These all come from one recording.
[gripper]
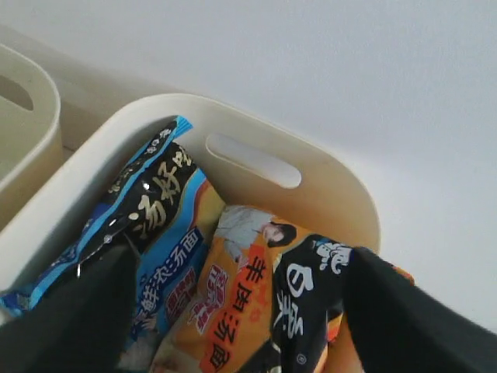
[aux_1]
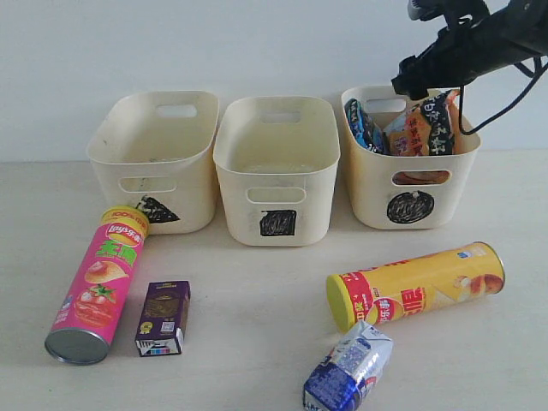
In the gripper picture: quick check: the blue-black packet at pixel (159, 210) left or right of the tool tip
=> left
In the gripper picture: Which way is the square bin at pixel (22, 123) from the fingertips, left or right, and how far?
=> 6.5 inches to the left
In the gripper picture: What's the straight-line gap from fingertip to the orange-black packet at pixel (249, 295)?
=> 4.0 inches
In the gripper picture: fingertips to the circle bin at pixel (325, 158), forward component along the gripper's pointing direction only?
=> 5.2 inches
